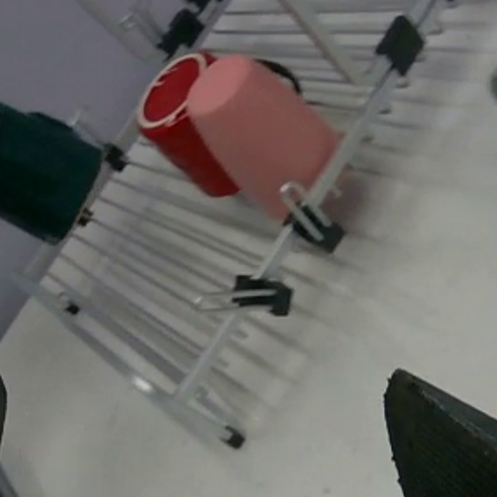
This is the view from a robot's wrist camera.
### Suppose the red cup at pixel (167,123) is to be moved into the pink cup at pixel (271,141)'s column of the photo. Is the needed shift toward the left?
no

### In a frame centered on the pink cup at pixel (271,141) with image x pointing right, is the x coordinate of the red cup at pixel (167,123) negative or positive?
negative

